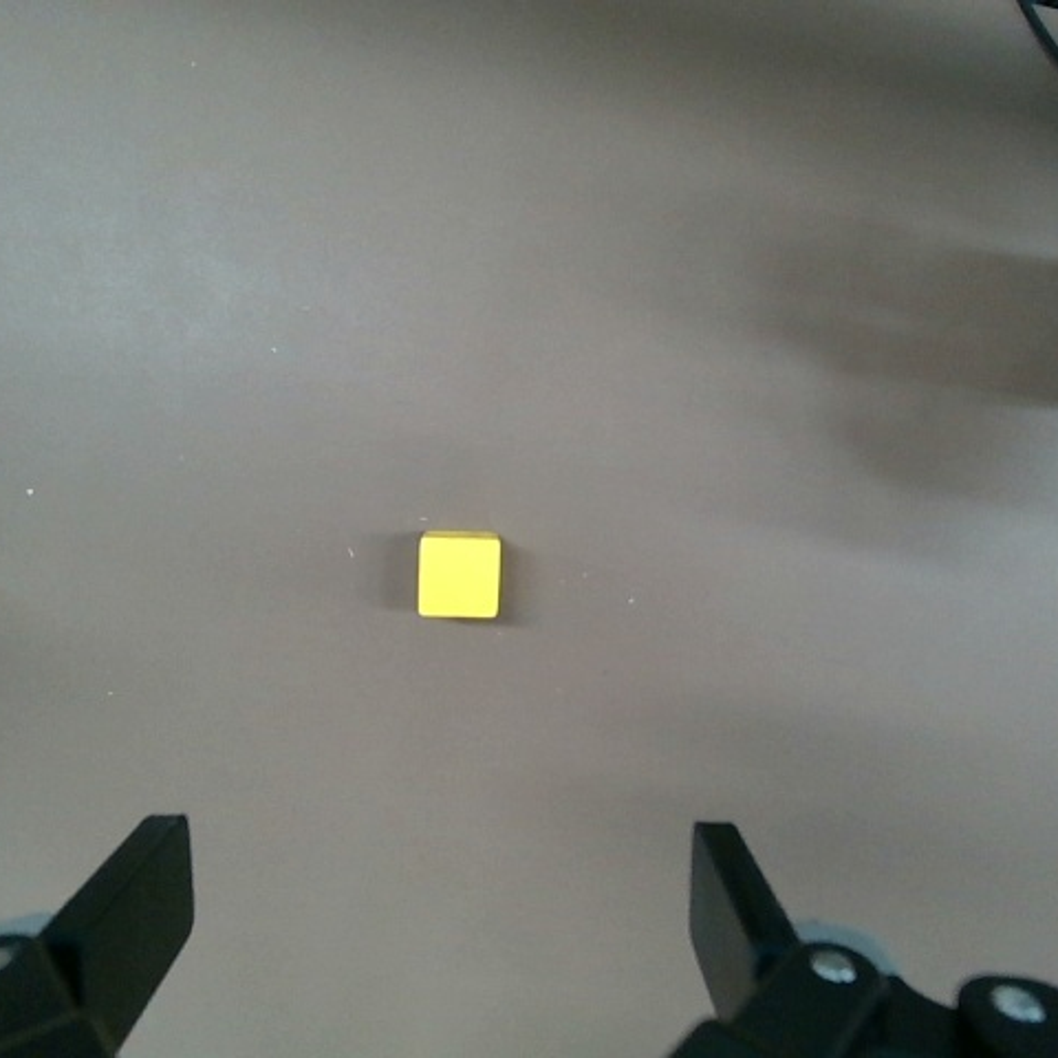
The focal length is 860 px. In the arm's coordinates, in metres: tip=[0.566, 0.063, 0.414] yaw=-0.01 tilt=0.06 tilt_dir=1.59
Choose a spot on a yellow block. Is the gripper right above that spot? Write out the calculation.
Yellow block: pixel (459, 563)
Going straight down, the gripper lands at: (484, 595)
Offset right in the image ≈ -0.015 m
Offset up in the image ≈ 0.021 m
Image right, in the arm's axes = (cos(yaw), sin(yaw)) = (cos(-0.01), sin(-0.01)) = (1.000, -0.010)
Image up, in the arm's axes = (-sin(yaw), cos(yaw)) = (0.010, 1.000)
Move = offset right × image right + offset up × image up = -0.015 × (1.000, -0.010) + 0.021 × (0.010, 1.000) = (-0.015, 0.021) m
Target = tip + move = (0.566, 0.063) + (-0.015, 0.021) = (0.551, 0.084) m
Length of the move = √((-0.015)² + 0.021²) = 0.026 m
Lined up (within 0.02 m)? 0.026 ≥ 0.02, so no
